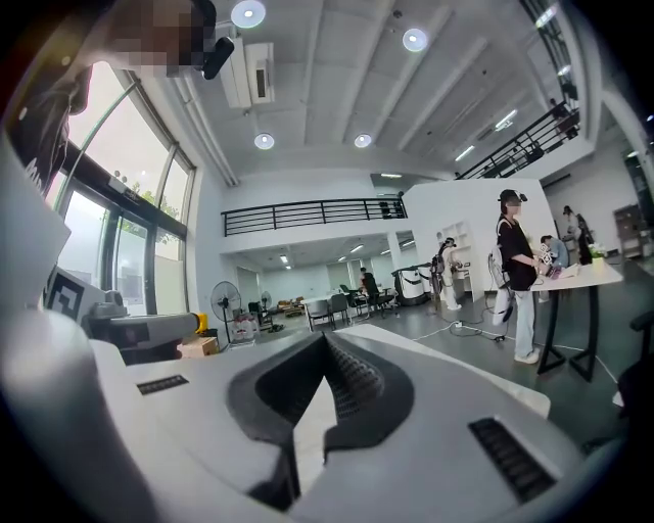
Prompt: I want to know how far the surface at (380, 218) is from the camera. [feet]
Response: 16.6 feet

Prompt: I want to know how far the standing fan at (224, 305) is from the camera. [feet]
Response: 8.1 feet

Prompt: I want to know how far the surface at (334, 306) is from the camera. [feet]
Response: 10.6 feet

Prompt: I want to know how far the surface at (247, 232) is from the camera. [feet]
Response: 13.2 feet

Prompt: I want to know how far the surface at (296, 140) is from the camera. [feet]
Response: 14.4 feet

